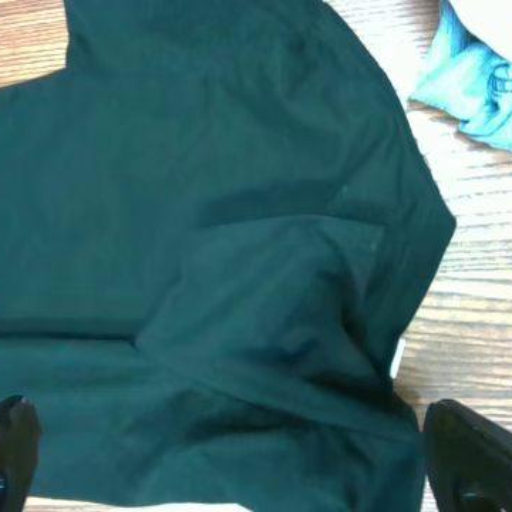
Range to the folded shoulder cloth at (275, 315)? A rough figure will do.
0.30 metres
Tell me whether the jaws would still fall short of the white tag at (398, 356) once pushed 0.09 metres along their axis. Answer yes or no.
Yes
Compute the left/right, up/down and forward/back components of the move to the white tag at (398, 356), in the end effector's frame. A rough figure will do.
Right 0.11 metres / down 0.11 metres / forward 0.18 metres
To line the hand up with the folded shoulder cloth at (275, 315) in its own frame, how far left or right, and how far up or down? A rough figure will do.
Right 0.03 metres / down 0.09 metres
